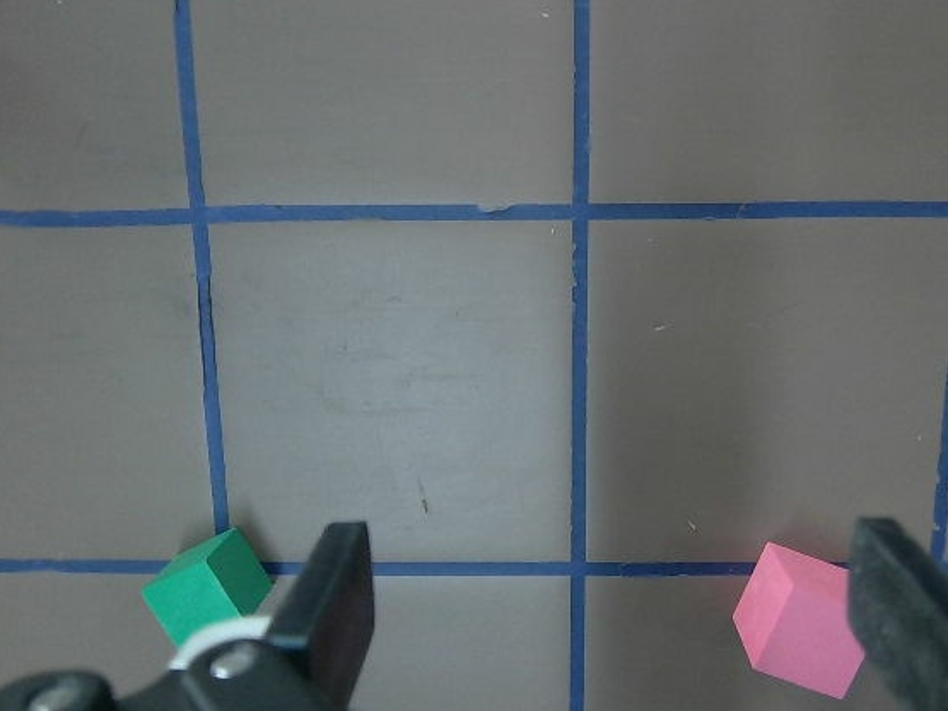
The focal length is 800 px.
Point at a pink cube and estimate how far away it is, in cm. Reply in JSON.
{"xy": [790, 611], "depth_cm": 46.9}
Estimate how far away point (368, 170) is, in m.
0.492
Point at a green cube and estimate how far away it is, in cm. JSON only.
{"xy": [217, 580], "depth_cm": 48.1}
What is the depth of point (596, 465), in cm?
52.3
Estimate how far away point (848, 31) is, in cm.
47.4
